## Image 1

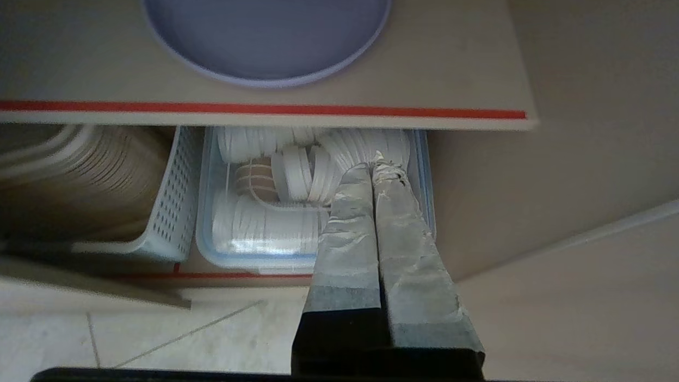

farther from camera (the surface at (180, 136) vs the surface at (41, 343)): surface at (41, 343)
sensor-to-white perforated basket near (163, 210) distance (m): 0.489
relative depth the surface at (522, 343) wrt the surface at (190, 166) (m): -0.256
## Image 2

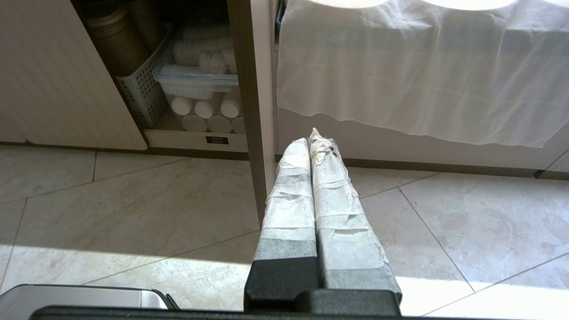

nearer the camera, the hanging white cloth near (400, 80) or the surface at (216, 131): hanging white cloth near (400, 80)
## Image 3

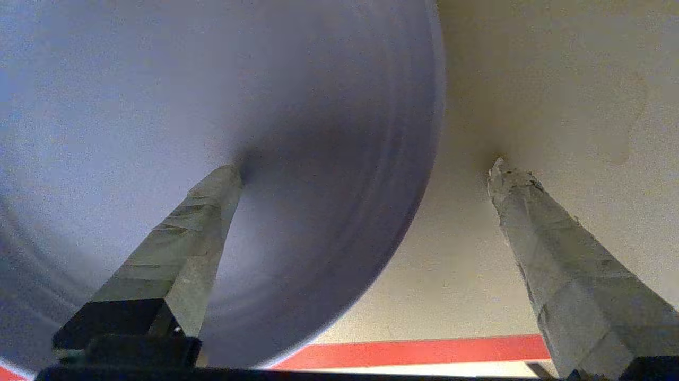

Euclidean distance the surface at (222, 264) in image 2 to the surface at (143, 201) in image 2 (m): 0.327
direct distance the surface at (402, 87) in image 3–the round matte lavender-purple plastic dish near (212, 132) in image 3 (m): 0.079
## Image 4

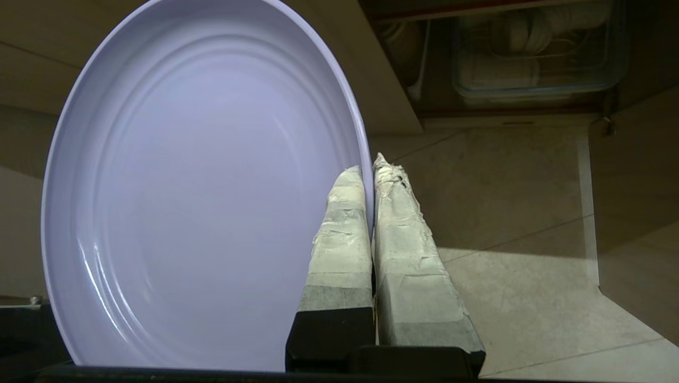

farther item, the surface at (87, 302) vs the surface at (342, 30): surface at (342, 30)
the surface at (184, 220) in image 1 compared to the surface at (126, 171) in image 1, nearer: surface at (126, 171) in image 1
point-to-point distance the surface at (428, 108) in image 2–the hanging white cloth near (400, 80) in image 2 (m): 0.118
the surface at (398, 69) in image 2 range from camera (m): 0.650
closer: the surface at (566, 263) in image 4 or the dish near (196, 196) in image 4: dish near (196, 196) in image 4
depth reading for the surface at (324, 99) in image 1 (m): 0.283
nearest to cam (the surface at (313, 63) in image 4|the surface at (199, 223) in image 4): surface at (313, 63) in image 4
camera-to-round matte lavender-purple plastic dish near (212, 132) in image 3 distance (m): 0.141
